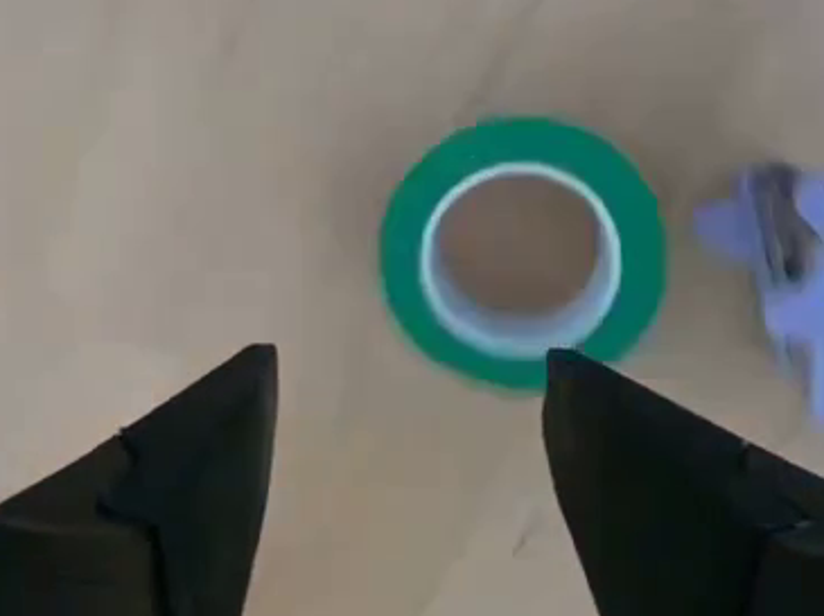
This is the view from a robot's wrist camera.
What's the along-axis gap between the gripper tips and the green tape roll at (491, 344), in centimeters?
4.7

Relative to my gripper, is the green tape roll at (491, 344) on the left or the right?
right

